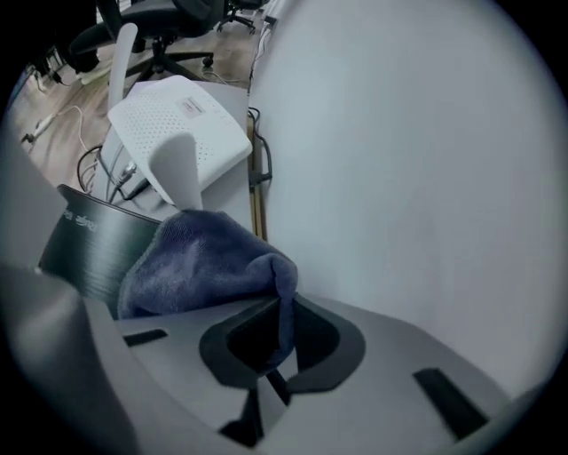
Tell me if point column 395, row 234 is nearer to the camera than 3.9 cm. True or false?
false
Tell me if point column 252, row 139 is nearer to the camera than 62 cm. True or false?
true
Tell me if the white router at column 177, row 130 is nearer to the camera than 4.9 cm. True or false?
false
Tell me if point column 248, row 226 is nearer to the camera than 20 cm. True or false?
true
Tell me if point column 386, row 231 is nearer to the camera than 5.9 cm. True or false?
false
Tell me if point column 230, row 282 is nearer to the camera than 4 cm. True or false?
false
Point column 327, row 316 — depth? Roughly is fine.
about 6 cm
